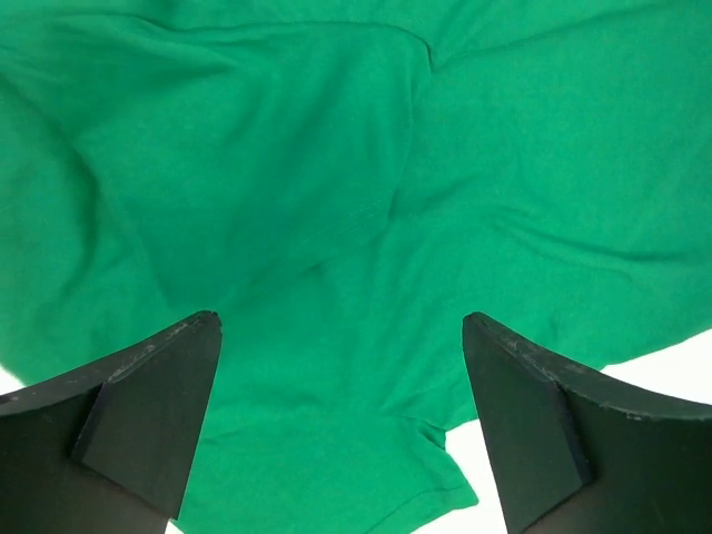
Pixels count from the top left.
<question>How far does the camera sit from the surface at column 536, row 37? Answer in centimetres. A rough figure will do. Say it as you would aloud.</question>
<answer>Twenty-three centimetres</answer>
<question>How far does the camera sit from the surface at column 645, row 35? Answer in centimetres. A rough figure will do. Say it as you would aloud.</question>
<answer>Twenty-five centimetres</answer>
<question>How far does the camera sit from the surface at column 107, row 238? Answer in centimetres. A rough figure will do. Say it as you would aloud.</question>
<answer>Twenty-one centimetres</answer>
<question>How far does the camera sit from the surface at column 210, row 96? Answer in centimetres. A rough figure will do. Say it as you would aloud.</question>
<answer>Twenty centimetres</answer>
